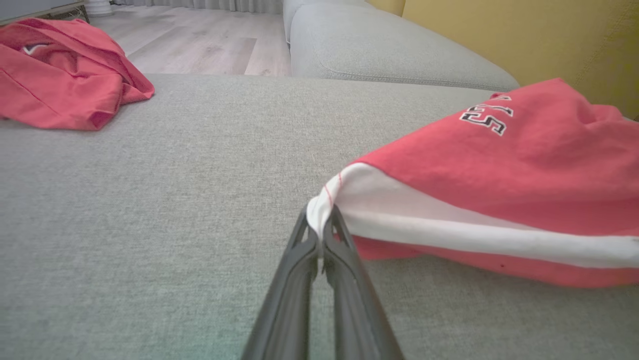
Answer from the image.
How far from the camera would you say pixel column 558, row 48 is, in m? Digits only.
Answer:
0.555
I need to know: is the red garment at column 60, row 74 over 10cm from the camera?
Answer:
yes
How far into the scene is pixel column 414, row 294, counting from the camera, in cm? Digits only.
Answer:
12.4
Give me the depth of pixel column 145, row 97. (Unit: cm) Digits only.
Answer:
24.0
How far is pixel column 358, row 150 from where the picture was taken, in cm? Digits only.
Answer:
20.1
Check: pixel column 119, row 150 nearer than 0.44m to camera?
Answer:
yes
